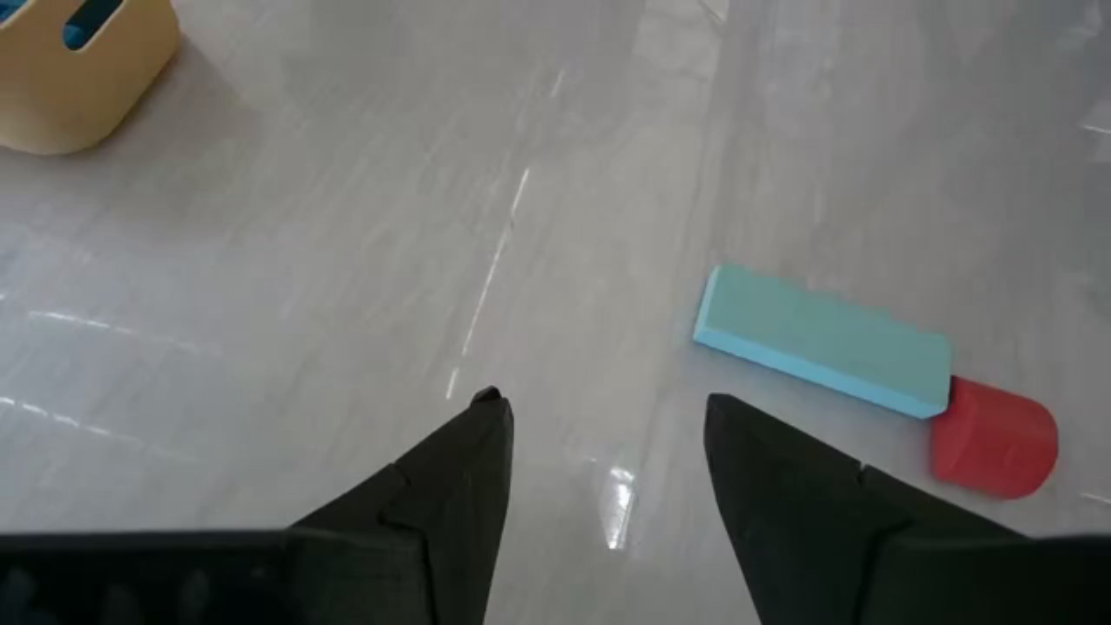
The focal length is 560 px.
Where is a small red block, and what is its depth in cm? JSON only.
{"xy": [993, 436], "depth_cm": 18.8}
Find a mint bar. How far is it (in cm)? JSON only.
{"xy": [825, 341], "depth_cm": 20.1}
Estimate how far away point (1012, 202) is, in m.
0.251
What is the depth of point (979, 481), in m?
0.191
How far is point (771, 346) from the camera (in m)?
0.199
